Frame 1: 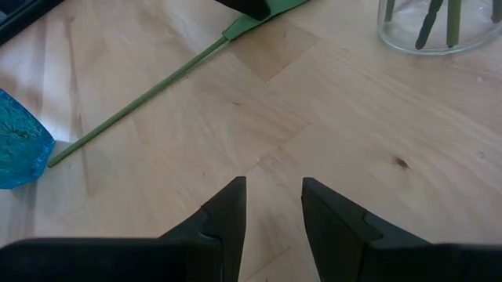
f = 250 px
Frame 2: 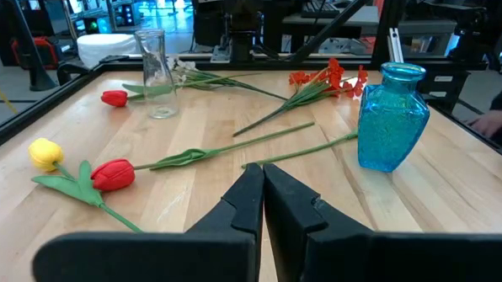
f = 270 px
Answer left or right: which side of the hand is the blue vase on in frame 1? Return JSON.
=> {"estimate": "left"}
